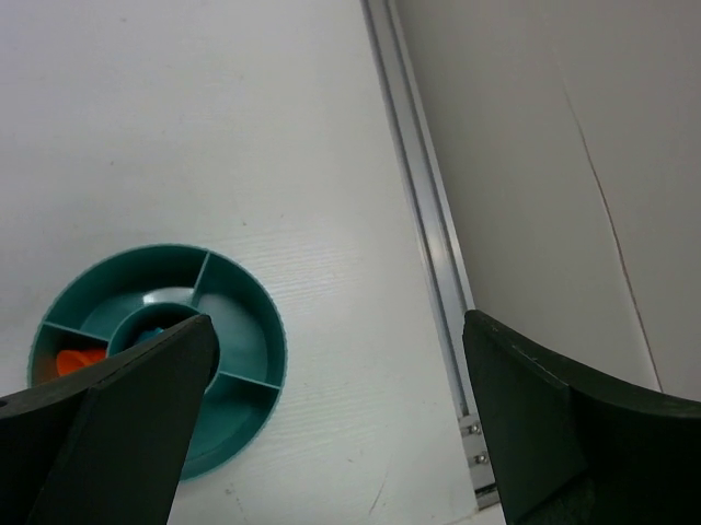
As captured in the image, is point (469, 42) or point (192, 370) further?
point (469, 42)

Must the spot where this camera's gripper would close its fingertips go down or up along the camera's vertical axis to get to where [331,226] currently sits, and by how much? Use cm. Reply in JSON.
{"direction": "up", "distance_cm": 5.8}

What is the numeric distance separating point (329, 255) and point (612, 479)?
14.49 inches

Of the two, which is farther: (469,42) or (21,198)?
(469,42)

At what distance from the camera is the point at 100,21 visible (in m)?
0.405

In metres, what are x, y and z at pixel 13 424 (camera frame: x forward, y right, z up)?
(0.062, -0.049, -0.023)

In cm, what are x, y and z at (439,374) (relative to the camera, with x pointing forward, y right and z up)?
(43.1, 8.7, -10.9)

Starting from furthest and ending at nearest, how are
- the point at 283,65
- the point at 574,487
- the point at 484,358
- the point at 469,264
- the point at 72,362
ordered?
the point at 469,264 → the point at 283,65 → the point at 72,362 → the point at 484,358 → the point at 574,487

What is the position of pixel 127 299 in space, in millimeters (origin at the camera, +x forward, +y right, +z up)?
(334, -175, -26)

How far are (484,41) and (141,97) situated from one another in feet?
1.156

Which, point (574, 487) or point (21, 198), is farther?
point (21, 198)

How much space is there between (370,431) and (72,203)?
32.3 centimetres

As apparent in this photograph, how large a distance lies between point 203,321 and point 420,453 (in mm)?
327

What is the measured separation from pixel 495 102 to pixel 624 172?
0.163 metres

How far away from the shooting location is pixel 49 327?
0.252 metres

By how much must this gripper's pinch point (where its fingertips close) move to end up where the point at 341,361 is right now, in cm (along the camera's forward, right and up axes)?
(25.1, -0.5, -6.9)

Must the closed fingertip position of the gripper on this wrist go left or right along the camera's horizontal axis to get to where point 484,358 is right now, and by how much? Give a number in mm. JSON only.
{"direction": "right", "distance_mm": 43}

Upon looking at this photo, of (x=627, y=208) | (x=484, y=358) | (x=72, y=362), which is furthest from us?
(x=627, y=208)

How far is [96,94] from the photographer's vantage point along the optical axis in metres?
0.386

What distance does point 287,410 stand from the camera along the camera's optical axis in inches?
14.66

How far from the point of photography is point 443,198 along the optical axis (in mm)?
509

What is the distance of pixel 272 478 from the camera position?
0.355 metres

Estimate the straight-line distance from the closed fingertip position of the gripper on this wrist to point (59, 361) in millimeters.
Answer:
212

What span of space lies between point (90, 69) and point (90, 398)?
41.8 cm

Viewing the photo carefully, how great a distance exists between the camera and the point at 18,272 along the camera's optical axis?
0.330 meters

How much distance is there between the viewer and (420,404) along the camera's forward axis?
41.5 cm

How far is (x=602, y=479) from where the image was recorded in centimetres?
6.6
